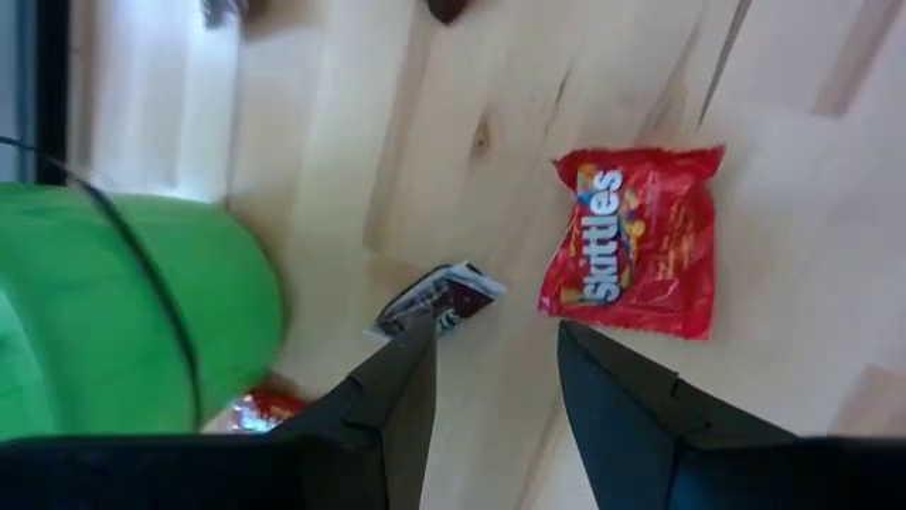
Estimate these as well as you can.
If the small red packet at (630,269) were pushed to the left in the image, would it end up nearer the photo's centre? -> yes
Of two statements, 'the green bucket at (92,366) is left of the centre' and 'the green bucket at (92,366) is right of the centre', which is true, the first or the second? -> the first
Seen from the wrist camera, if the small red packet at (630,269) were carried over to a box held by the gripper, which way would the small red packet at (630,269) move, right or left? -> left
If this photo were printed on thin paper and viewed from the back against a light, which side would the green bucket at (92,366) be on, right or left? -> right
